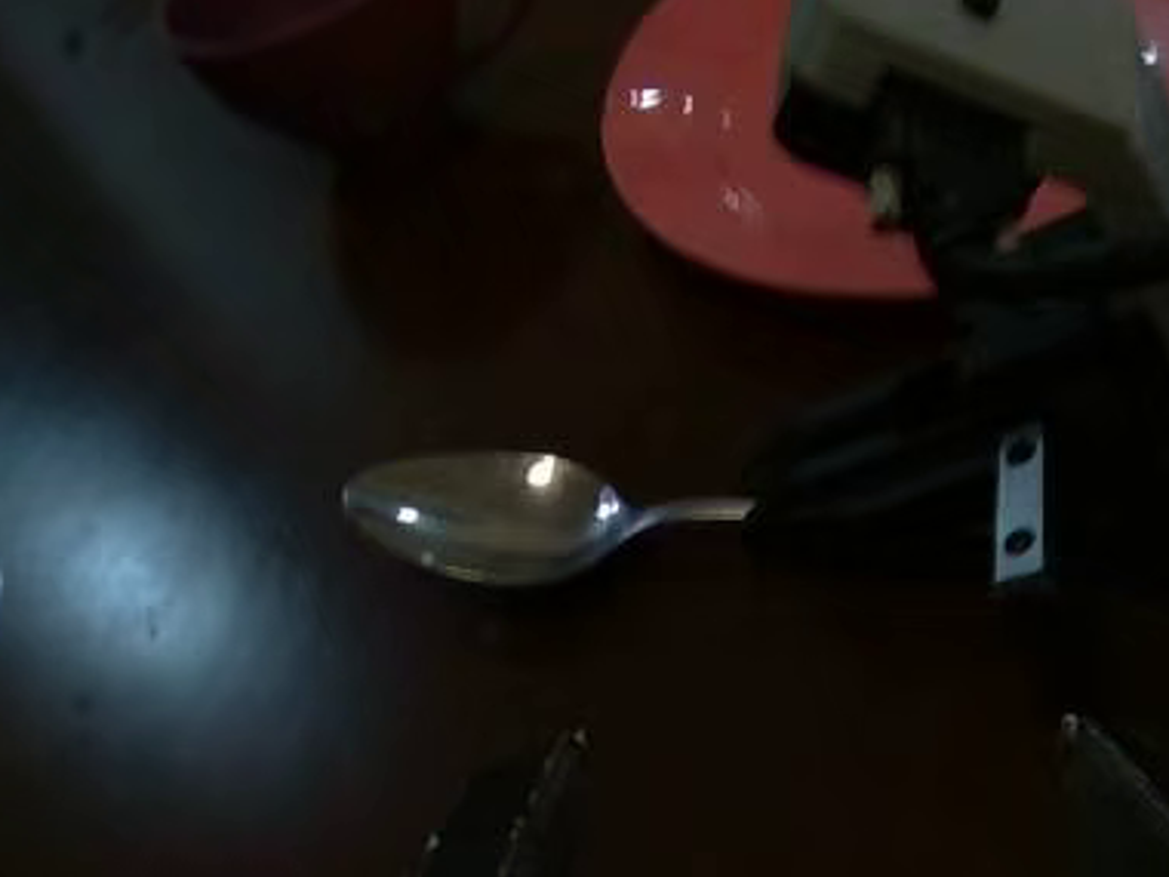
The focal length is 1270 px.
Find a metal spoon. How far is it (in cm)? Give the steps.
Position in the image: (478, 515)
Endpoints: (547, 453), (547, 583)
Size in the image = 583 − 453 = 130 px
Physical size ≈ 3.3 cm
Distance = focal length × physical size / size in the image = 1270 × 3.3 / 130 = 32.2 cm
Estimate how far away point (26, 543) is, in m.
0.37
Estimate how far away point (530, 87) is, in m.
0.46
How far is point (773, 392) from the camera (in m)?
0.33
